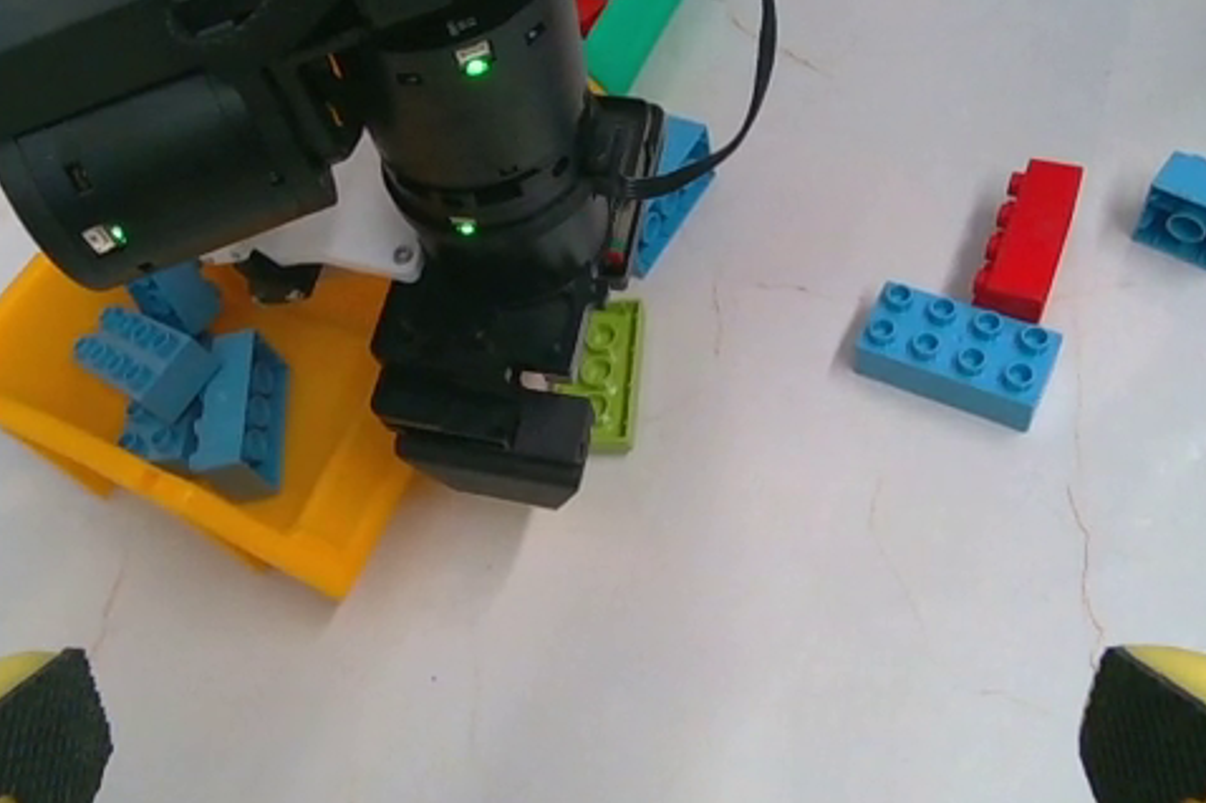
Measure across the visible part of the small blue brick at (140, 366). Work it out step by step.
Actual size ≈ 2.9 cm
Opposite edges: (124, 390), (167, 327)
Apparent size = √((167 − 124)² + (390 − 327)²) = 76 px
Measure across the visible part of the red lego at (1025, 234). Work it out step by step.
Actual size ≈ 2.3 cm
Opposite edges: (998, 226), (1063, 247)
Apparent size = √((1063 − 998)² + (247 − 226)²) = 68 px
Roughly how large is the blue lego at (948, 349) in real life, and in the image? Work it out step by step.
Actual size ≈ 6.2 cm
Opposite edges: (867, 321), (1046, 384)
Apparent size = √((1046 − 867)² + (384 − 321)²) = 190 px
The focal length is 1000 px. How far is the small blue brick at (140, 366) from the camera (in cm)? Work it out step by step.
Depth = focal length × actual size ÷ apparent size = 1000 × 2.9 ÷ 76 = 38.2 cm
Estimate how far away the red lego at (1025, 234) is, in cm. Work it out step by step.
Depth = focal length × actual size ÷ apparent size = 1000 × 2.3 ÷ 68 = 33.8 cm
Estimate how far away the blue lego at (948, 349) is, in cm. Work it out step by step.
Depth = focal length × actual size ÷ apparent size = 1000 × 6.2 ÷ 190 = 32.6 cm
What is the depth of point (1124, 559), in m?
0.31
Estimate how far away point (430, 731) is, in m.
0.33
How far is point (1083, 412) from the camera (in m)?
0.34
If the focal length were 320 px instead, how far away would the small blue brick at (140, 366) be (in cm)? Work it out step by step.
Depth = focal length × actual size ÷ apparent size = 320 × 2.9 ÷ 76 = 12.2 cm
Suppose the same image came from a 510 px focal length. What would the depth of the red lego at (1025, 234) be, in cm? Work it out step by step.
Depth = focal length × actual size ÷ apparent size = 510 × 2.3 ÷ 68 = 17.2 cm
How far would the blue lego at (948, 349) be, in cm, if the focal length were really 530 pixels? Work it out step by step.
Depth = focal length × actual size ÷ apparent size = 530 × 6.2 ÷ 190 = 17.3 cm
